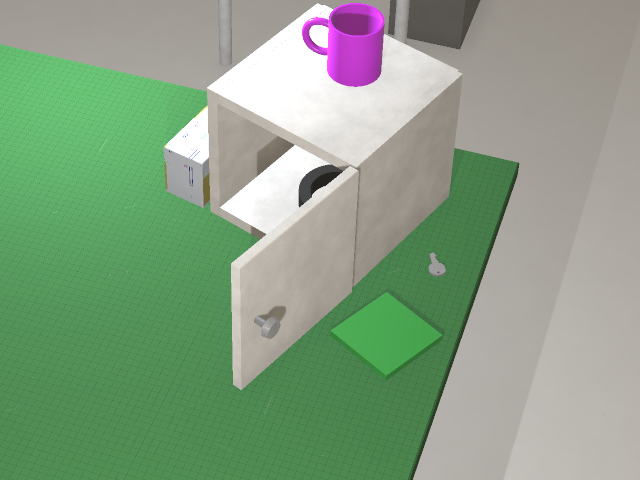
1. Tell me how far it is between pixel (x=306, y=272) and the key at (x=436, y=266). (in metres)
0.25
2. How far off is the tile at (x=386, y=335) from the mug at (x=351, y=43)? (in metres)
0.38
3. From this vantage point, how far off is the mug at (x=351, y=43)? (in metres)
2.09
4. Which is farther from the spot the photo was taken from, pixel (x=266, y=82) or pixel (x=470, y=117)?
pixel (x=470, y=117)
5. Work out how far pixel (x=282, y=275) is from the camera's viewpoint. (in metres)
1.99
